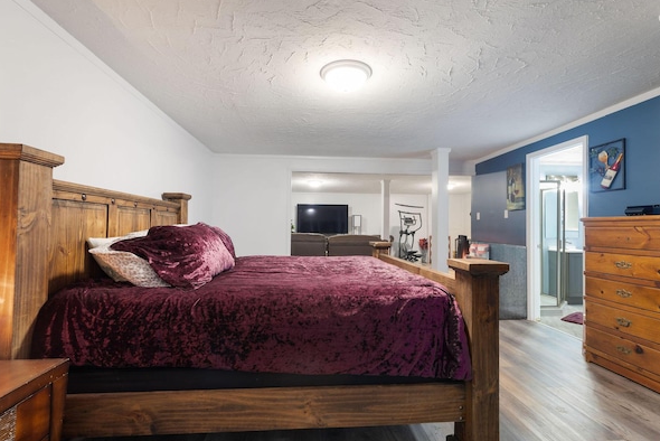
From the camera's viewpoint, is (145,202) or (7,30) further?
(145,202)

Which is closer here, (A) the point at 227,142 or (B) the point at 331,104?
(B) the point at 331,104

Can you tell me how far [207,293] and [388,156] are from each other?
4.11 metres

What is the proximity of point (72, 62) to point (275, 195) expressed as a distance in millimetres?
3219

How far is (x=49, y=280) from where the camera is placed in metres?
1.41

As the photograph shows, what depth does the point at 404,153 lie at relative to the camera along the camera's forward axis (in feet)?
15.8

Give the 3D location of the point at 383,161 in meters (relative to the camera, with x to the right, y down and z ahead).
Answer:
(0.86, -0.95, 5.22)

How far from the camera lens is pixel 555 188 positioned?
4.65m

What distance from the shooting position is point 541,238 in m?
4.12

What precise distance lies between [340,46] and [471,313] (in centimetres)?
164

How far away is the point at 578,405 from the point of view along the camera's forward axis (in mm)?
2008

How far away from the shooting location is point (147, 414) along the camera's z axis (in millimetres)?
1308

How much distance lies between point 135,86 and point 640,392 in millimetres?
4312

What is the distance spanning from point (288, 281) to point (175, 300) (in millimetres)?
537

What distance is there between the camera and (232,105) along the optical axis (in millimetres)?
2903

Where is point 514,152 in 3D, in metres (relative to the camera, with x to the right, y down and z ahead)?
(2.51, -0.92, 4.40)

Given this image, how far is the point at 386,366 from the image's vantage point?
1376 mm

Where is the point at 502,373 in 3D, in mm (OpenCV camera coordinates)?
(1316, 1164, 2441)

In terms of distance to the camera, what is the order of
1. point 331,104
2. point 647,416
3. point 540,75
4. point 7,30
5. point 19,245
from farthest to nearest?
point 331,104 → point 540,75 → point 647,416 → point 7,30 → point 19,245

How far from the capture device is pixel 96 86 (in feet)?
6.98

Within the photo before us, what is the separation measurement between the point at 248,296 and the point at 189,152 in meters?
3.03

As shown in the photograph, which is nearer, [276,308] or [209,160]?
[276,308]

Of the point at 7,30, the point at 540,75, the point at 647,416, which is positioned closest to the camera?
the point at 7,30
